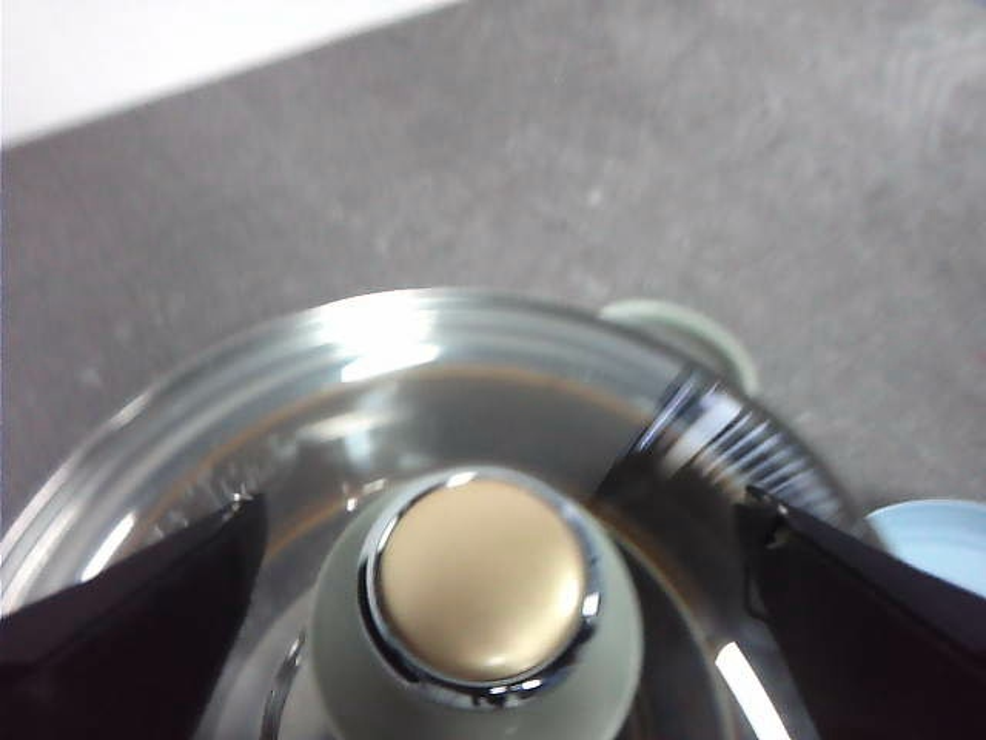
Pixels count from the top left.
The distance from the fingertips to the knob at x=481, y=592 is 0.016 meters.
